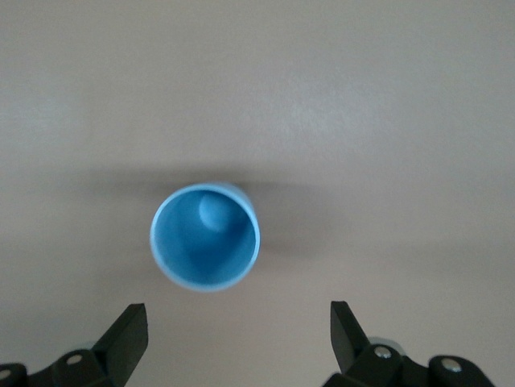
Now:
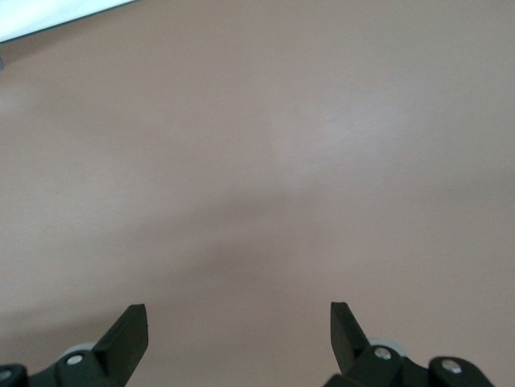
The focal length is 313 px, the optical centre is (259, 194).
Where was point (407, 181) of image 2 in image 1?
[258, 158]
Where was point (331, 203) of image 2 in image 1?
[144, 160]
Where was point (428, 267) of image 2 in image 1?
[257, 284]
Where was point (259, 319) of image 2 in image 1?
[11, 297]
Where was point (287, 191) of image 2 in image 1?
[85, 124]
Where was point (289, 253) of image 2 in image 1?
[71, 216]
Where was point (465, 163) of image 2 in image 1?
[343, 154]
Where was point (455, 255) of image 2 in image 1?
[295, 277]
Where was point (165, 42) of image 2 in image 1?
out of view
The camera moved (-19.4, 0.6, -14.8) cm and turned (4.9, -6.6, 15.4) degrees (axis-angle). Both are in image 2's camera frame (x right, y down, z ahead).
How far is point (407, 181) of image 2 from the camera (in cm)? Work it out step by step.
Same point in image 1: (258, 158)
Lens distortion: small
With the camera's turn undone = (258, 158) rotated by (-4.9, 6.6, -15.4) degrees = (288, 181)
Shift in x = 288 - 407 = -119 px
Pixels from centre = 288 - 259 = 29 px
Depth = (focal length * move right - pixels from centre * move ahead) / shift = (313 * (-19.4) - 29 * (-14.8)) / (-119) = (-6072.2 - (-429.2)) / (-119) = -5643 / (-119) = 47.4 cm
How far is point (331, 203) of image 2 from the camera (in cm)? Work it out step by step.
Same point in image 1: (144, 160)
Lens distortion: small
With the camera's turn undone = (144, 160) rotated by (-4.9, 6.6, -15.4) degrees = (182, 213)
Shift in x = 182 - 331 = -149 px
Pixels from centre = 182 - 259 = -77 px
Depth = (focal length * move right - pixels from centre * move ahead) / shift = (313 * (-19.4) - (-77) * (-14.8)) / (-149) = (-6072.2 - 1139.6) / (-149) = -7211.8 / (-149) = 48.4 cm
